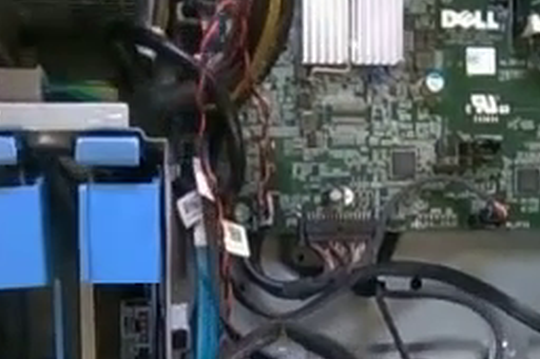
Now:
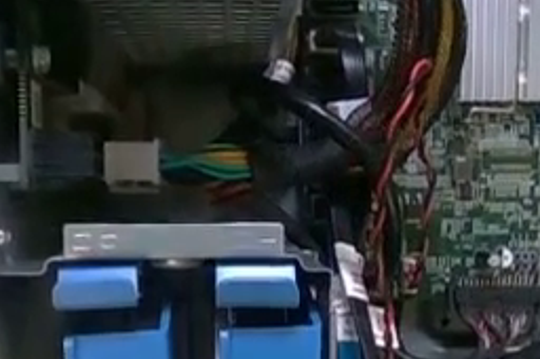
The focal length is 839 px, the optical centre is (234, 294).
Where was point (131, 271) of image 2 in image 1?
[10, 139]
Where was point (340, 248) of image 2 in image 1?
[195, 161]
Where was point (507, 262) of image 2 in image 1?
[348, 200]
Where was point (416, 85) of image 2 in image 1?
[254, 34]
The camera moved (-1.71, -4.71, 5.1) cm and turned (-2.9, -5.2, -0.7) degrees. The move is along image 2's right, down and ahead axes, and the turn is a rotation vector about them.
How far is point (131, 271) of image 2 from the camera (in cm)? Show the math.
In image 1: (10, 139)
Lens distortion: small
Corrected for the turn = (10, 139) rotated by (2.9, 5.2, 0.7) degrees = (90, 96)
Disparity in y = 96 − 271 = -175 px
Pixels from centre = 96 − 294 = -198 px
Depth = (focal length × move down − pixels from centre × move ahead) ÷ disparity = (839 × (-4.71) − (-198) × 5.1) ÷ (-175) = (-3951.69 − (-1009.8)) ÷ (-175) = -2941.89 ÷ (-175) = 16.8 cm
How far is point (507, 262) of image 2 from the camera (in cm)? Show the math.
In image 1: (348, 200)
Lens distortion: small
Corrected for the turn = (348, 200) rotated by (2.9, 5.2, 0.7) degrees = (429, 157)
Disparity in y = 157 − 262 = -105 px
Pixels from centre = 157 − 294 = -137 px
Depth = (focal length × move down − pixels from centre × move ahead) ÷ disparity = (839 × (-4.71) − (-137) × 5.1) ÷ (-105) = (-3951.69 − (-698.7)) ÷ (-105) = -3252.99 ÷ (-105) = 31.0 cm
